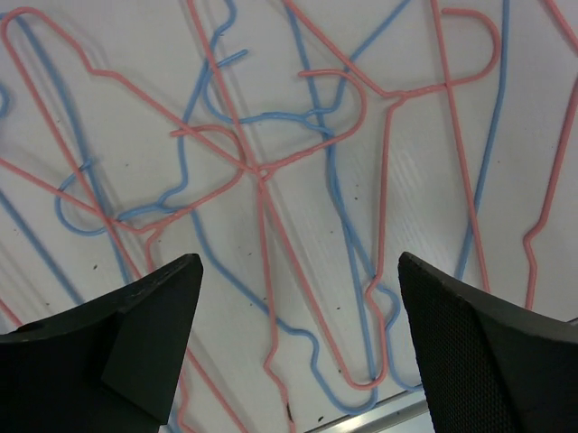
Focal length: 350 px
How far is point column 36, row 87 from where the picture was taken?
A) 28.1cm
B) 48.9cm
A)
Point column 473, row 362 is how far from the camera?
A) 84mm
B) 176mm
A)
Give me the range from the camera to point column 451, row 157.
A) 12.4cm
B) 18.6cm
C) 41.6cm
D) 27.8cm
D)
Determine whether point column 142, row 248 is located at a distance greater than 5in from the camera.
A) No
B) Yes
B)
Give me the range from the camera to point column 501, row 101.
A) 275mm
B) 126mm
A)
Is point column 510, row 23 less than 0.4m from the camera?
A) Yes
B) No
A)
